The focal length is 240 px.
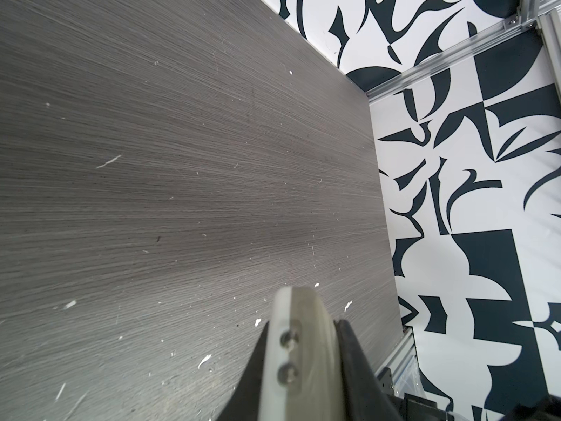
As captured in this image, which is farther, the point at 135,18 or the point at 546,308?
the point at 546,308

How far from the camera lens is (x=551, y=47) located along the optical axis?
464mm

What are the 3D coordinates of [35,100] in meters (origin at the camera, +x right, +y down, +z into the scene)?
(-0.197, -0.084, 0.210)

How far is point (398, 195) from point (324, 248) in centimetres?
42.3

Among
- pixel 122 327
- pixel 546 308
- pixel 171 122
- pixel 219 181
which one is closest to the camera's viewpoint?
pixel 122 327

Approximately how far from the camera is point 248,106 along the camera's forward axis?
0.37 m

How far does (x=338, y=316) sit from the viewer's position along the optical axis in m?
0.46

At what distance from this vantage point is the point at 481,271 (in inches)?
22.74

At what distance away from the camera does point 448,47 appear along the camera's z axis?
0.61 meters

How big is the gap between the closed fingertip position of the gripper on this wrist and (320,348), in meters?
0.04

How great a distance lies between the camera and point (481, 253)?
57.7cm

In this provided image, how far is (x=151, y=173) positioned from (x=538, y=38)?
2.864 feet

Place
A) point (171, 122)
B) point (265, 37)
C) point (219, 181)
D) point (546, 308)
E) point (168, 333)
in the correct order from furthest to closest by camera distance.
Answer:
point (546, 308)
point (265, 37)
point (219, 181)
point (171, 122)
point (168, 333)

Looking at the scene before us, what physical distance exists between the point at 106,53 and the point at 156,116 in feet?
0.21

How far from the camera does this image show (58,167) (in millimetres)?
214

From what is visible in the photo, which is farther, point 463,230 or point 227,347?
point 463,230

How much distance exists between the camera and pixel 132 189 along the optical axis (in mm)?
248

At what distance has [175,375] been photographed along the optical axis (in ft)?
0.83

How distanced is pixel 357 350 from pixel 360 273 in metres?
0.50

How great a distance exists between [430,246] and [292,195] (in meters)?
0.51

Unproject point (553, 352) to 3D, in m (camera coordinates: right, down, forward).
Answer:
(0.622, 0.304, 0.485)

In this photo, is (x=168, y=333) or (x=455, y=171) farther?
(x=455, y=171)

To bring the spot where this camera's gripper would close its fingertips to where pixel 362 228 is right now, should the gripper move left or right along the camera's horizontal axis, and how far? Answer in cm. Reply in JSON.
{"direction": "right", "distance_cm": 19.9}

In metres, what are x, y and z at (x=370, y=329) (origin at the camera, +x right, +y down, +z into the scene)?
(0.210, 0.255, 0.532)

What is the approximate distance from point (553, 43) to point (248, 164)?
74.2 centimetres

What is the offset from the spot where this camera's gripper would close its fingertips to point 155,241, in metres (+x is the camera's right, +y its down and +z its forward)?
(-0.135, -0.018, 0.160)

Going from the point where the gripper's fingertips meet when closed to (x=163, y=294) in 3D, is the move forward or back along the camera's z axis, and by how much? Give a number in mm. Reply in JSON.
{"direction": "forward", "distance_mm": 160}
